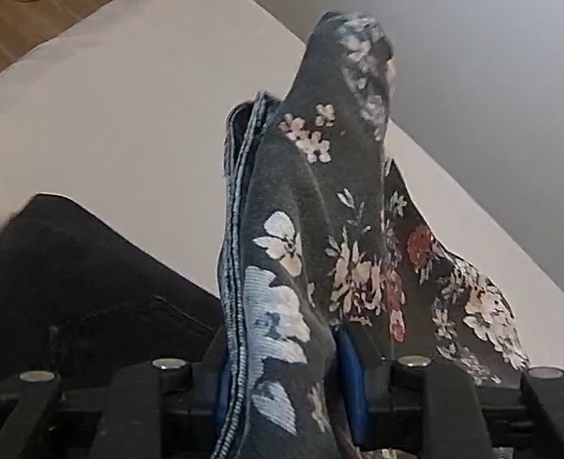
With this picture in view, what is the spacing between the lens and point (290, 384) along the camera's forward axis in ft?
0.348

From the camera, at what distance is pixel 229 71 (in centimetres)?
63.9

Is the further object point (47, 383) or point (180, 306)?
point (180, 306)

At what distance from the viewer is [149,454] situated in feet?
0.240

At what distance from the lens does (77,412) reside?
0.291 feet

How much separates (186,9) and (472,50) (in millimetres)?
1201

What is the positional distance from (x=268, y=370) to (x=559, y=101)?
1.830m

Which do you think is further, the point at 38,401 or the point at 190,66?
the point at 190,66

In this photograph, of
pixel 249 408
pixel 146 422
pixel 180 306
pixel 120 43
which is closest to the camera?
pixel 146 422

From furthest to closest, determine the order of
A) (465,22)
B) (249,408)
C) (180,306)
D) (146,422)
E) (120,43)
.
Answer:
(465,22) → (120,43) → (180,306) → (249,408) → (146,422)

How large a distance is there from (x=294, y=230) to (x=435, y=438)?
6.1 cm

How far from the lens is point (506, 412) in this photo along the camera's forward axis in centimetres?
9.0

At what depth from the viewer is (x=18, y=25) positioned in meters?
1.261

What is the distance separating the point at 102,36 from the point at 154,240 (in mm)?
230

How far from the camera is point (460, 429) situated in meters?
0.078

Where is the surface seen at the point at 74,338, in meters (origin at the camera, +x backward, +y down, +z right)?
(-0.236, 0.046, -0.086)

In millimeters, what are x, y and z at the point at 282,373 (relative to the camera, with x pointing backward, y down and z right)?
(-107, 26, 0)

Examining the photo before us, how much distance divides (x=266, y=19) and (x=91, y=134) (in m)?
0.502

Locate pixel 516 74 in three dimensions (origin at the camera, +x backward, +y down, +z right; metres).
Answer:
(-1.650, -0.456, 0.702)

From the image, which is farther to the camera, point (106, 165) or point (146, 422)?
point (106, 165)

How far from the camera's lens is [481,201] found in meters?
1.881

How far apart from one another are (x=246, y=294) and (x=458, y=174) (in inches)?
71.90

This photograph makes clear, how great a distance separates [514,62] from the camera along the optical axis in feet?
5.356
